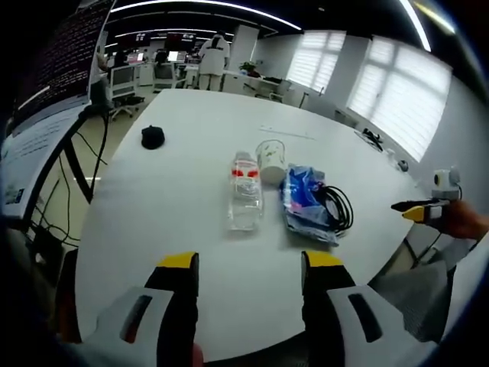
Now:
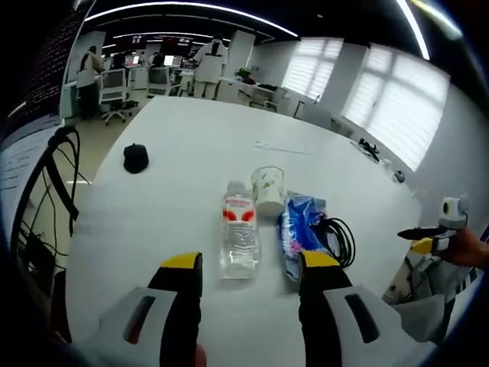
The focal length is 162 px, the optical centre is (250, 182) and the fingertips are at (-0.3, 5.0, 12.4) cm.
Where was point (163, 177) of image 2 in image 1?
[178, 152]
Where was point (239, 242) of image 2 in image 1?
[245, 198]
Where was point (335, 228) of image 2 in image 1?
[333, 196]
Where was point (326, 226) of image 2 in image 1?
[325, 194]
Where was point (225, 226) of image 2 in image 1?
[233, 185]
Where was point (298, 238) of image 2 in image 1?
[298, 199]
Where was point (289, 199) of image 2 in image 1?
[290, 168]
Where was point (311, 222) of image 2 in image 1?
[310, 188]
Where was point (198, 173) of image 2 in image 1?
[209, 148]
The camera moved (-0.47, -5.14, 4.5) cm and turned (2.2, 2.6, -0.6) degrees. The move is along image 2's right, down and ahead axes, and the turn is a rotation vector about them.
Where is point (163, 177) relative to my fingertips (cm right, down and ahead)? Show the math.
Same point in image 1: (178, 152)
Lens distortion: too large to triangulate
Estimated depth ~ 30.8 cm
Right of the camera ~ -18.2 cm
Down from the camera ~ -1.1 cm
Offset = (right, down, depth) - fingertips = (-18.2, -1.1, 30.8) - (-0.3, 5.0, 12.4) = (-17.9, -6.1, 18.4) cm
Between the fingers? no
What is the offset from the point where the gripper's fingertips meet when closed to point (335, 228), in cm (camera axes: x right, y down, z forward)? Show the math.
Same point in image 1: (333, 196)
Lens distortion: too large to triangulate
Estimated depth ~ 30.9 cm
Right of the camera ~ 18.6 cm
Down from the camera ~ 10.2 cm
Offset = (right, down, depth) - fingertips = (18.6, 10.2, 30.9) - (-0.3, 5.0, 12.4) = (18.9, 5.2, 18.5) cm
Between the fingers? no
